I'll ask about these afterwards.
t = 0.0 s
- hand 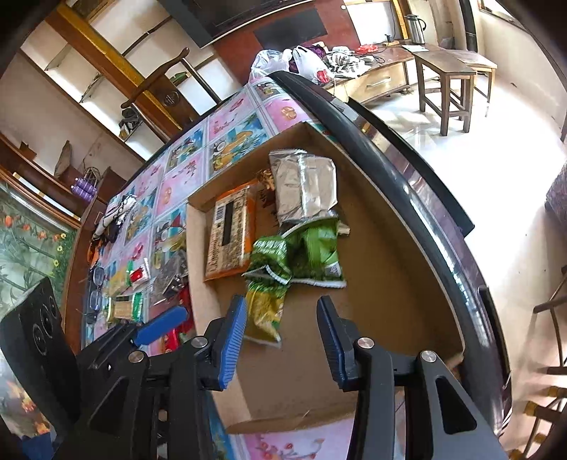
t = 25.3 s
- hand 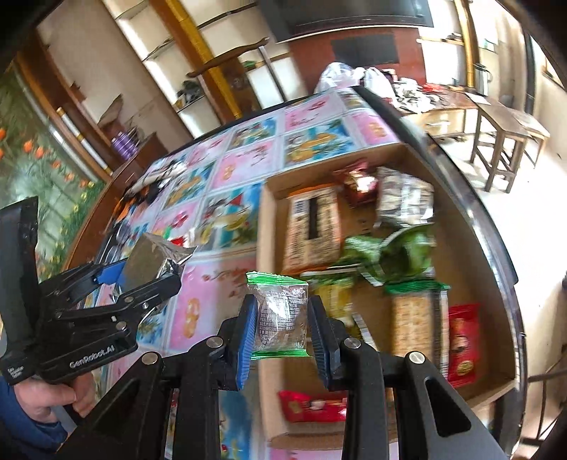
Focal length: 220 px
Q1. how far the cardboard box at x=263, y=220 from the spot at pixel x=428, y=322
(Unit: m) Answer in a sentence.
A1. In the real scene, the cardboard box at x=263, y=220 and the spot at pixel x=428, y=322 are separated by 0.204 m, point to point.

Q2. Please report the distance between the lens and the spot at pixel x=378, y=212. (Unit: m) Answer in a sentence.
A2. From where the picture was taken, the spot at pixel x=378, y=212 is about 0.204 m away.

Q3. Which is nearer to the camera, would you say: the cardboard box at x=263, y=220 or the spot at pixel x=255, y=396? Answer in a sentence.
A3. Comparing the cardboard box at x=263, y=220 and the spot at pixel x=255, y=396, the smaller distance from the camera belongs to the spot at pixel x=255, y=396.

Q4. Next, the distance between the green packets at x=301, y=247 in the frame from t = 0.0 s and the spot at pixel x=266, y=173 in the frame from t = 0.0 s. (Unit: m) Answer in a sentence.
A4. As the crow flies, the green packets at x=301, y=247 in the frame from t = 0.0 s to the spot at pixel x=266, y=173 in the frame from t = 0.0 s is 0.103 m.

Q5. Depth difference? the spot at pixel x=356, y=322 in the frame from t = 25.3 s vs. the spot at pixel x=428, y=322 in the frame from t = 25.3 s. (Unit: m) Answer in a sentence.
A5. The offset in depth of the spot at pixel x=356, y=322 in the frame from t = 25.3 s relative to the spot at pixel x=428, y=322 in the frame from t = 25.3 s is 0.043 m.

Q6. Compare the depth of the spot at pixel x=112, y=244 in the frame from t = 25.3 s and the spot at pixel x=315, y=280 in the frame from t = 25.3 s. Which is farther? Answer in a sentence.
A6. Depth comparison of the spot at pixel x=112, y=244 in the frame from t = 25.3 s and the spot at pixel x=315, y=280 in the frame from t = 25.3 s: the farther is the spot at pixel x=112, y=244 in the frame from t = 25.3 s.

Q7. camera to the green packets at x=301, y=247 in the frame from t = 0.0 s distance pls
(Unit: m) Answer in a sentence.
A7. Along the camera's viewing axis, the green packets at x=301, y=247 in the frame from t = 0.0 s is 0.190 m out.

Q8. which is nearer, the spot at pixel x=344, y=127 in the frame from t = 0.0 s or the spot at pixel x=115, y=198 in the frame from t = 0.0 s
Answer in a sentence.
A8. Of the spot at pixel x=115, y=198 in the frame from t = 0.0 s and the spot at pixel x=344, y=127 in the frame from t = 0.0 s, the one nearer the lens is the spot at pixel x=344, y=127 in the frame from t = 0.0 s.

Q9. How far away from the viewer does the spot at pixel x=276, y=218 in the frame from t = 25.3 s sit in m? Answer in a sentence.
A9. By my estimate, the spot at pixel x=276, y=218 in the frame from t = 25.3 s is 0.289 m from the camera.

